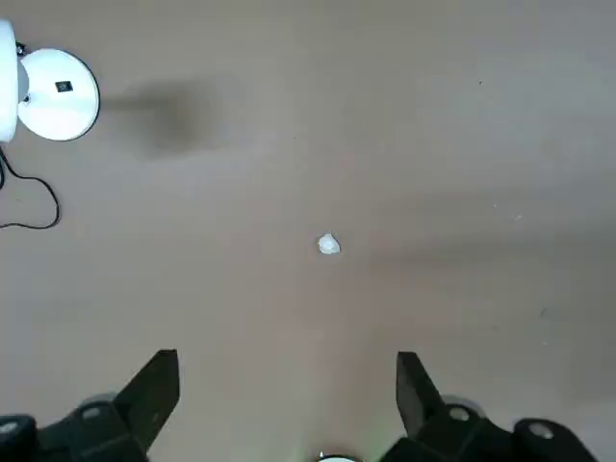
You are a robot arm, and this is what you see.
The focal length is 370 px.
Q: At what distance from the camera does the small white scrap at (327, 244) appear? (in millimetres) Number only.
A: 622
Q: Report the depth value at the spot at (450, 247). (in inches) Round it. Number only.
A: 24
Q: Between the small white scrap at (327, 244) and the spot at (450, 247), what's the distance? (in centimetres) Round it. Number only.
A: 20
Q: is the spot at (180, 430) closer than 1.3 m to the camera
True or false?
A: true
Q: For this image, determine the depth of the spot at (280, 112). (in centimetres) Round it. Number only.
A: 59
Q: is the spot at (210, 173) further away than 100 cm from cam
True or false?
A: false
